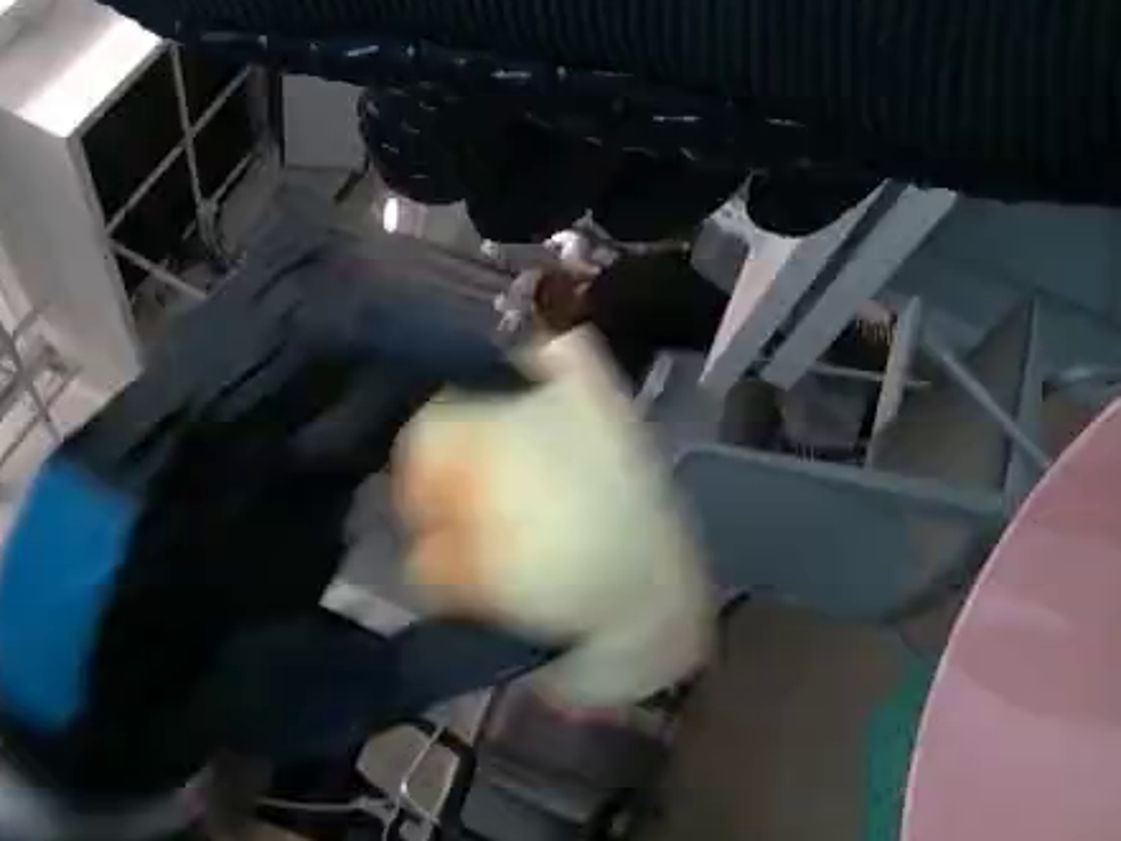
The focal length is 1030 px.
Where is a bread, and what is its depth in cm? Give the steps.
Location: (540, 506)
Edge pixels: (475, 397), (626, 700)
Apparent size = sqrt((626 - 475)^2 + (700 - 397)^2) = 339 px
Physical size ≈ 5.9 cm
Depth = focal length * physical size / apparent size = 1030 * 5.9 / 339 = 17.9 cm
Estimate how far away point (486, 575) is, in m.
0.168
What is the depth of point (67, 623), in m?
0.169
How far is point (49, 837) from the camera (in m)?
0.186
